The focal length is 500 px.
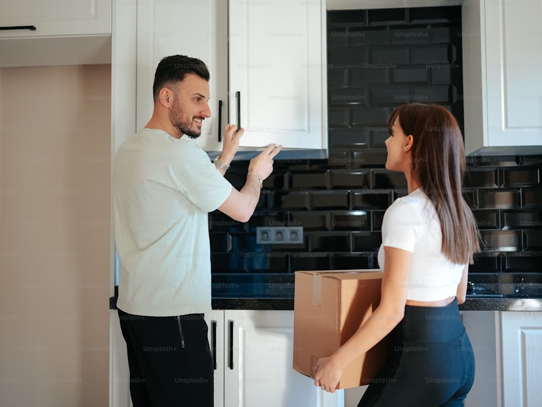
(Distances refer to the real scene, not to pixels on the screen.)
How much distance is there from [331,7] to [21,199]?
200cm

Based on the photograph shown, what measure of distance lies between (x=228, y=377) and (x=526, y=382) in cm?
120

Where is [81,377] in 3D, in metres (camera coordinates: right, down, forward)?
(-1.02, 0.93, 2.73)

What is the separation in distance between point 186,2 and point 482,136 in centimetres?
151

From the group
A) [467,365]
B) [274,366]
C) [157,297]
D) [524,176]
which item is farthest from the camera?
[524,176]

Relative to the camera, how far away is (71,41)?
7.75 feet

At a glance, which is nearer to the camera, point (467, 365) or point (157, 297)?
point (467, 365)

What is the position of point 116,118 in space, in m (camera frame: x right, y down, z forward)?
(-0.68, -0.38, 2.23)

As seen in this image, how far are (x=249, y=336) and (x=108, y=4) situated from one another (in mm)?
1598

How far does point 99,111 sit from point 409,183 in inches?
77.8

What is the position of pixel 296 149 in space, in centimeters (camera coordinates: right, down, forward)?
(12, -25, 233)

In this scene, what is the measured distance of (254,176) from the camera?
193 cm

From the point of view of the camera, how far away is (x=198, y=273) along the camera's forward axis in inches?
67.2

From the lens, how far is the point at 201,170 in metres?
1.64

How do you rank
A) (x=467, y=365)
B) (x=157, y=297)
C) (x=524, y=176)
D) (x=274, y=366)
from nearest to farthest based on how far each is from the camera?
1. (x=467, y=365)
2. (x=157, y=297)
3. (x=274, y=366)
4. (x=524, y=176)

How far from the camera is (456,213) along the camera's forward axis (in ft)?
4.21

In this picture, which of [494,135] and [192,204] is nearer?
[192,204]

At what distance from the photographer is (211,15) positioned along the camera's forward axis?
92.0 inches

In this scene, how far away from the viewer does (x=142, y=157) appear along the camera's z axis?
167 centimetres

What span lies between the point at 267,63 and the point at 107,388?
1881mm

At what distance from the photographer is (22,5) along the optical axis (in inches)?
91.6

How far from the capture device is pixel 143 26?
232 centimetres

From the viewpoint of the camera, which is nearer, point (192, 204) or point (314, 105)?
point (192, 204)
